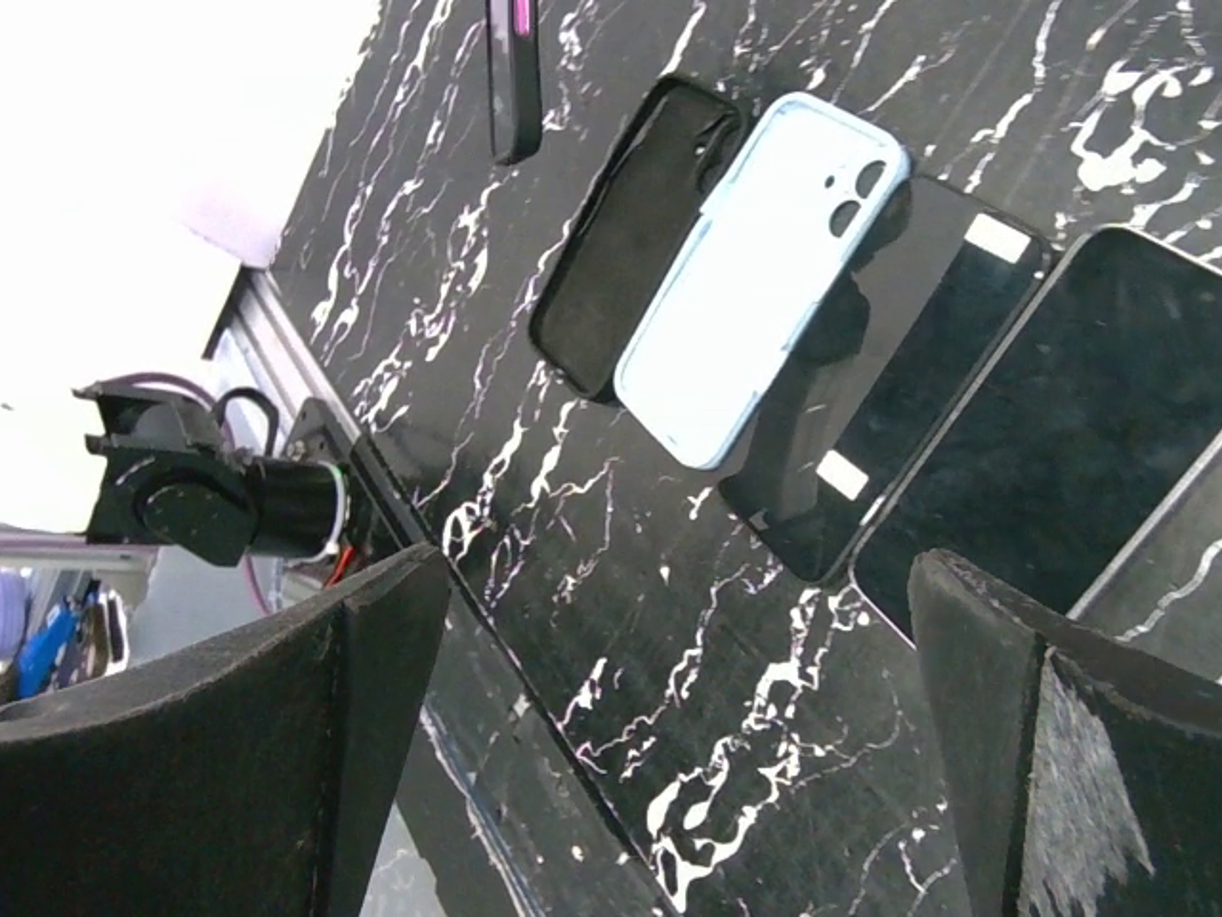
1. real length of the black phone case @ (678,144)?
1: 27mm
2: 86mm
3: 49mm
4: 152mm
4
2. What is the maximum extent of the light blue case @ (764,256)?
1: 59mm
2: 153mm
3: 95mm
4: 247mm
2
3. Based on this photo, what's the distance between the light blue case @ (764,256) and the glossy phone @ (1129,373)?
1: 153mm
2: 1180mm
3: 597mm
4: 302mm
1
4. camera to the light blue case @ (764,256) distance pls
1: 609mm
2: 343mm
2
